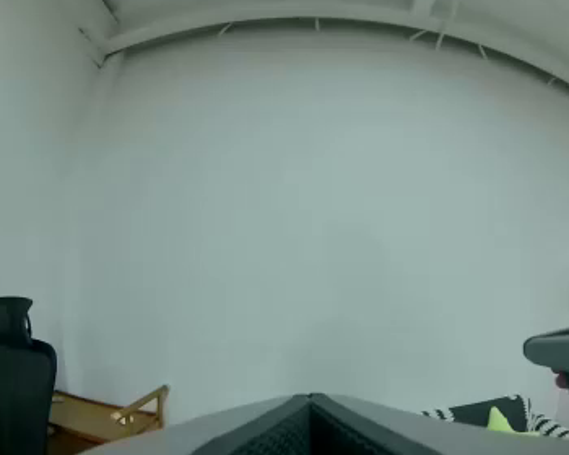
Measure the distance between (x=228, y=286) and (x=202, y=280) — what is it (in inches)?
4.69

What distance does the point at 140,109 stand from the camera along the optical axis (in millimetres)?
1297

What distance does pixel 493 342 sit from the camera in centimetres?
80.8

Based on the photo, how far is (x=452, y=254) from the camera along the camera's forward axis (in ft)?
3.097

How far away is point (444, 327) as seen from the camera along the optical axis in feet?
2.814

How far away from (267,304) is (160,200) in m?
0.699

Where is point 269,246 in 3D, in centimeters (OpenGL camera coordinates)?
(-6.5, -7.6, -102.3)

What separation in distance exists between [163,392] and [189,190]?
0.893 m

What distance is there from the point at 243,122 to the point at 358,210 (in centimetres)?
70.0

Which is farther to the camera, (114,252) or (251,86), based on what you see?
(251,86)

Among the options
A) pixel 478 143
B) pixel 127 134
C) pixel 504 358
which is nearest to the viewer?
pixel 504 358

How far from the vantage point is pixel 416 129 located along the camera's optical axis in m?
1.130

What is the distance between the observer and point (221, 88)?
1.278m

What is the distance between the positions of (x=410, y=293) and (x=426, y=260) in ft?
0.536

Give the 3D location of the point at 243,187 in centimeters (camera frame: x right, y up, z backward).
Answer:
(-18.3, 17.8, -110.5)

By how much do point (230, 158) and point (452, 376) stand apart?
4.637ft

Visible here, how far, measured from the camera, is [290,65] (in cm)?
129.3

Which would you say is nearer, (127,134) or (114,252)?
(114,252)

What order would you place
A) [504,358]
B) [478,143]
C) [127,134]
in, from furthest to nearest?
[127,134] → [478,143] → [504,358]

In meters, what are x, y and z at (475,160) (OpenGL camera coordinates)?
(0.964, 0.391, -1.062)

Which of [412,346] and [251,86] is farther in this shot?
[251,86]

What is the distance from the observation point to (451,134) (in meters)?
1.112

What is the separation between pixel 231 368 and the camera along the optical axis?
89.6cm
